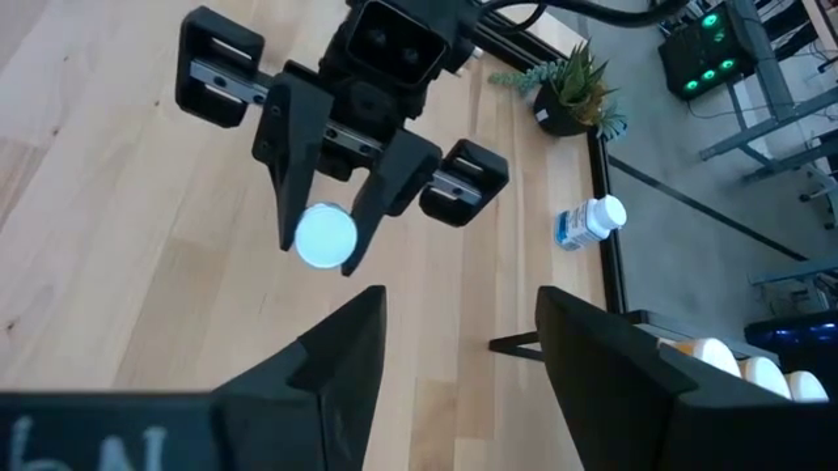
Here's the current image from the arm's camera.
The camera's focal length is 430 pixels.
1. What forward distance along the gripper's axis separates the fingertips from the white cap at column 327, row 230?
7.4cm.
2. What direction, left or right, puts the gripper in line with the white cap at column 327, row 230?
Left.
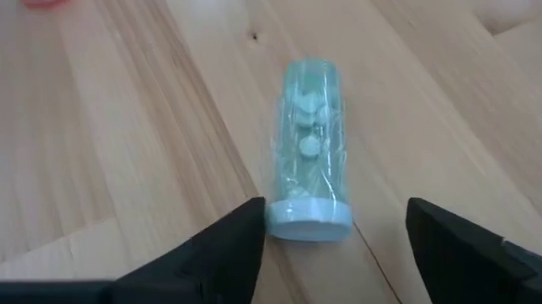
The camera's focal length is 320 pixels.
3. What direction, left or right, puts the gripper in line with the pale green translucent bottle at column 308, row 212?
Left.
